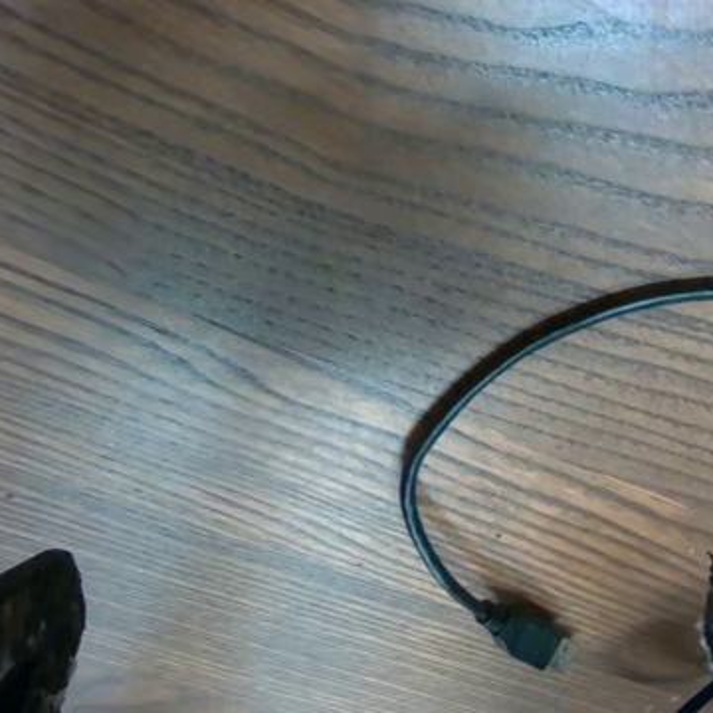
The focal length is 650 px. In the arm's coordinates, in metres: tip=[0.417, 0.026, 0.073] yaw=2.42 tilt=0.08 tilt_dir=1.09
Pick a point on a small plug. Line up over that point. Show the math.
Small plug: at (521, 626)
Spot straight below the gripper: (389, 332)
Offset right in the picture ~ 0.045 m
Offset up in the picture ~ -0.112 m
Picture right, in the arm's axes = (cos(yaw), sin(yaw)) = (cos(2.42), sin(2.42)) = (-0.751, 0.661)
Picture up, in the arm's axes = (-sin(yaw), cos(yaw)) = (-0.661, -0.751)
Move = offset right * picture right + offset up * picture up = 0.045 * (-0.751, 0.661) + (-0.112) * (-0.661, -0.751) = (0.040, 0.114) m
New position = tip + move = (0.417, 0.026) + (0.040, 0.114) = (0.457, 0.140) m
Length of the move = sqrt(0.040**2 + 0.114**2) = 0.121 m
Lined up before the move (within 0.02 m)? 0.121 >= 0.02, so no
